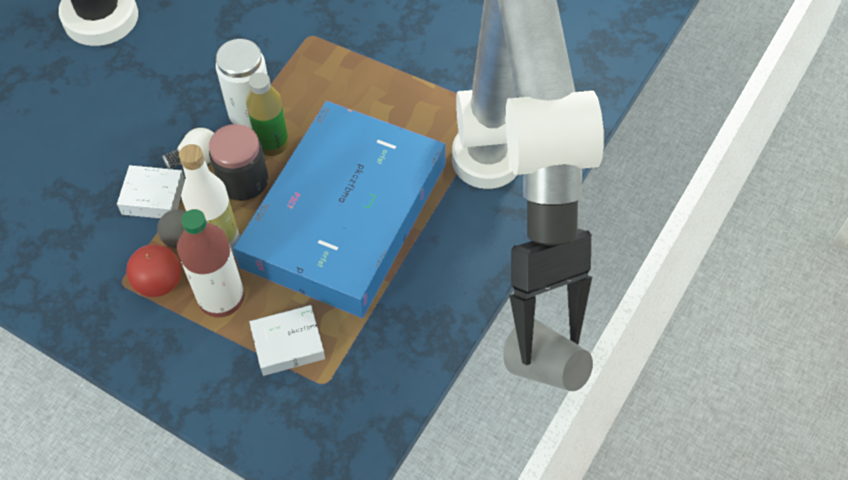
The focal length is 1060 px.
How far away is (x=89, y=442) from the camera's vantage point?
215.0 centimetres

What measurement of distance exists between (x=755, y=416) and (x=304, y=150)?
3.778 ft

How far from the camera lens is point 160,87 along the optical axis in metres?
1.723

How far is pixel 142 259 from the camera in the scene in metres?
1.477

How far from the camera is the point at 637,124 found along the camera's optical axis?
8.396ft

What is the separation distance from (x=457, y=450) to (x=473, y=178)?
0.747m

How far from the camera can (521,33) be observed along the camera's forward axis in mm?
1126

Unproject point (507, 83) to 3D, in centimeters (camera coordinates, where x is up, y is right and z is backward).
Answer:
(20.5, 10.9, -138.6)

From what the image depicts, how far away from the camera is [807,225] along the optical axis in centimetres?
240.9

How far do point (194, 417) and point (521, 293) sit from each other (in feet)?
1.735

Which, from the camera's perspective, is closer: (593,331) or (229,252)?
(229,252)

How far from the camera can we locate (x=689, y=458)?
6.977ft

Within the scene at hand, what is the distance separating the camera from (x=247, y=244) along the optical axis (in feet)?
4.924

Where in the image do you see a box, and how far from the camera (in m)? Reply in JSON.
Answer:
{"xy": [287, 340], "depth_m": 1.457}

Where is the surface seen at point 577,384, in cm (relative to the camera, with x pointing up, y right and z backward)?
(-16.2, 17.3, -119.2)

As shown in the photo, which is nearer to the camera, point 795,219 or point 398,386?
point 398,386

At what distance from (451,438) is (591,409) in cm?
77.2

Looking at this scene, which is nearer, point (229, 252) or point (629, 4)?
point (229, 252)
